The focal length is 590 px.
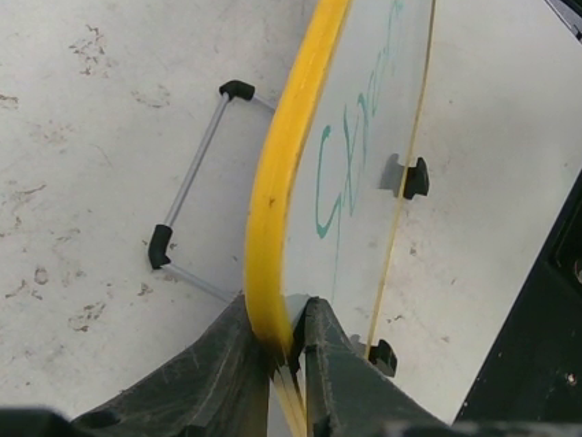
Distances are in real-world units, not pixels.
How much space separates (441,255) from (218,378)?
397 mm

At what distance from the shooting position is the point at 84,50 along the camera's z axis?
0.384 m

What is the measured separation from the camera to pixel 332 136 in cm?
14.2

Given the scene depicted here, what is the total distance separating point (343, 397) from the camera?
8.3 cm

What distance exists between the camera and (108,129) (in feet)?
1.217

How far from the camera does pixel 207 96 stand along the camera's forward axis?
1.364 feet

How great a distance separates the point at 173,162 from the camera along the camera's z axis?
384mm

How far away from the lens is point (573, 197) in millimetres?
575

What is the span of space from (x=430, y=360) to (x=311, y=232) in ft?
1.052

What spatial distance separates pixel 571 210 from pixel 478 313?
0.183 meters

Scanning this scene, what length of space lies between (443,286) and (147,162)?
0.785 ft

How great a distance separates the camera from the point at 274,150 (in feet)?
0.373

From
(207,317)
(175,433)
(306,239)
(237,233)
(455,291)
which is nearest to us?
(175,433)

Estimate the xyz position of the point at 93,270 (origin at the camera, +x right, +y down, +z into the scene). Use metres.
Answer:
(-0.110, 0.029, 0.334)

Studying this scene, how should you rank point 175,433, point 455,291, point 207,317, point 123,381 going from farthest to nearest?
point 455,291, point 207,317, point 123,381, point 175,433

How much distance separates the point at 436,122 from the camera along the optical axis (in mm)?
524

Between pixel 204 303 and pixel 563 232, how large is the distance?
362 millimetres

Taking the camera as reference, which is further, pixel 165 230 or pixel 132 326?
pixel 165 230

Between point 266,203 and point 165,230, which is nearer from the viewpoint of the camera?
point 266,203

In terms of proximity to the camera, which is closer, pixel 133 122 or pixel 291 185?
pixel 291 185

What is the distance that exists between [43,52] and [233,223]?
0.157 metres

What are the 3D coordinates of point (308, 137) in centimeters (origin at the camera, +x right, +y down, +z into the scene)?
(0.4, -1.6, 11.8)

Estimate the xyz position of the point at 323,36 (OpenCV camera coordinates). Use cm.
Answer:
(0.7, -4.0, 13.0)
